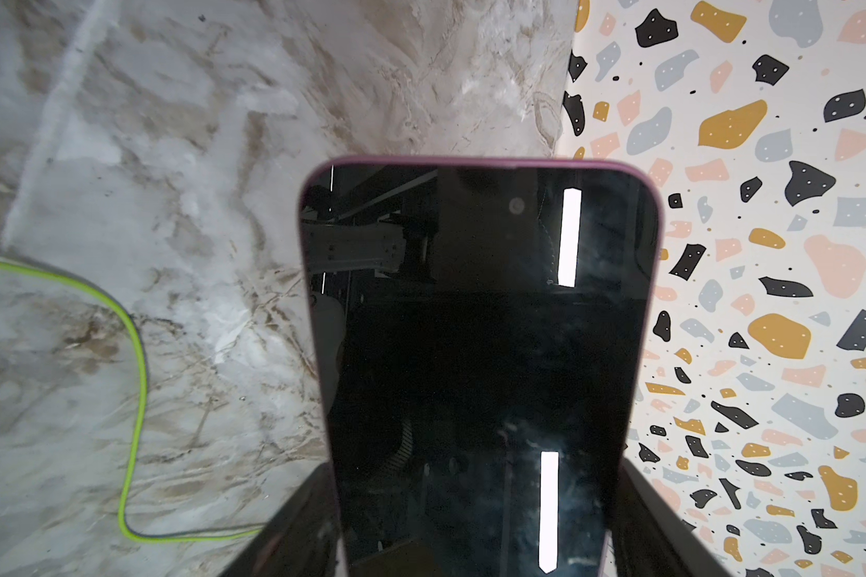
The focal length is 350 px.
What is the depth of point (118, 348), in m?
0.17
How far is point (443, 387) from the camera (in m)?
0.08
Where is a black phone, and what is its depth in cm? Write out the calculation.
Location: (481, 266)
Edges: (319, 368), (637, 368)
Apparent size = 637 - 319 = 318 px
True size ≈ 6.9 cm
Distance from the camera = focal length · true size / apparent size = 350 · 6.9 / 318 = 7.6 cm
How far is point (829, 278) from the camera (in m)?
0.39
